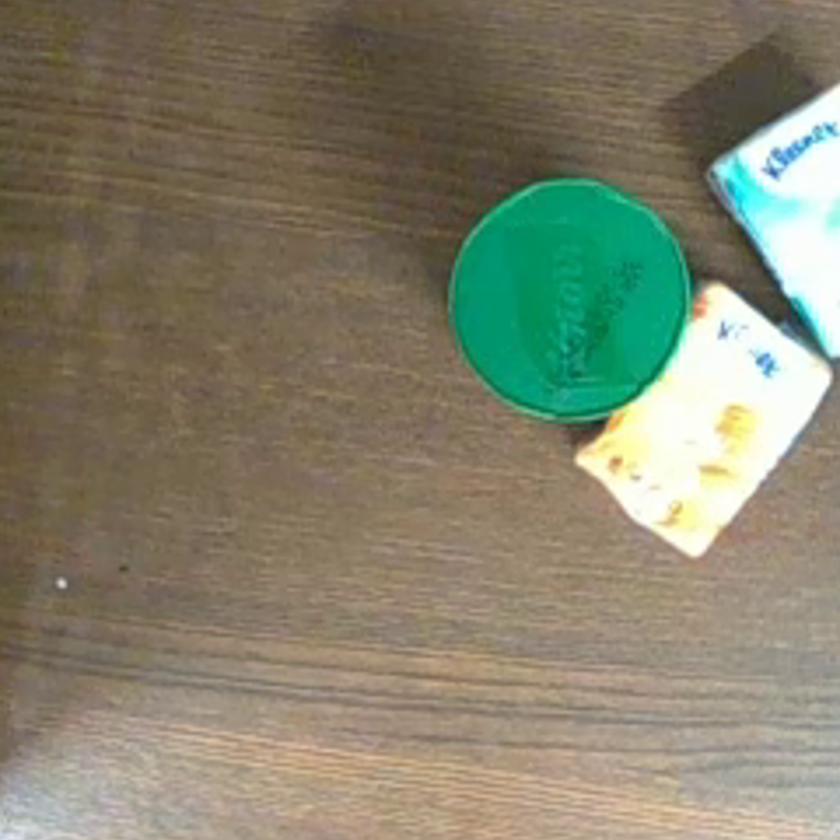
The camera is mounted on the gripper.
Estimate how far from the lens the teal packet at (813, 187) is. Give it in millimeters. 361
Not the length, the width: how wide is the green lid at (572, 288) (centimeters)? 6.4
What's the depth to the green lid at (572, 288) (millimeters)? 310
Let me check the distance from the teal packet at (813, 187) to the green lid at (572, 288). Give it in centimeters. 10.1
